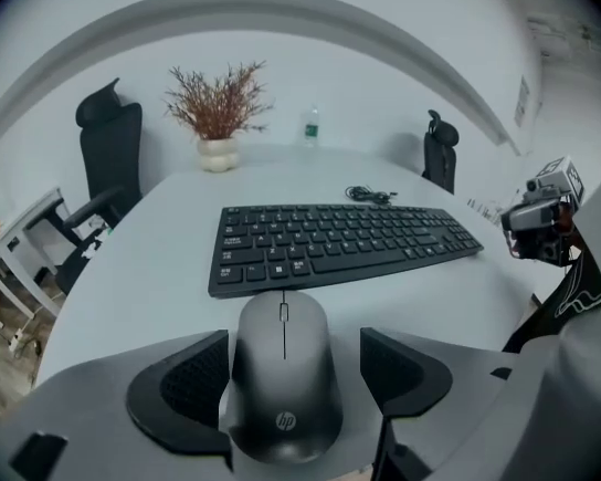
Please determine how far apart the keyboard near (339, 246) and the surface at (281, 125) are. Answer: 84.0 cm
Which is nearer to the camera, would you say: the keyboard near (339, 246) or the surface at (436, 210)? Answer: The keyboard near (339, 246)
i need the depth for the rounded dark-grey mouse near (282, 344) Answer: 6.7 cm
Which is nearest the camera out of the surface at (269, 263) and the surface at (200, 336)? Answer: The surface at (200, 336)
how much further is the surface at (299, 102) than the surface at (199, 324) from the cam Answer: 60.2 cm
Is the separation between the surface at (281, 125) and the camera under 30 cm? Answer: No
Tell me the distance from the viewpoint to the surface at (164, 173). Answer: 71.7 cm
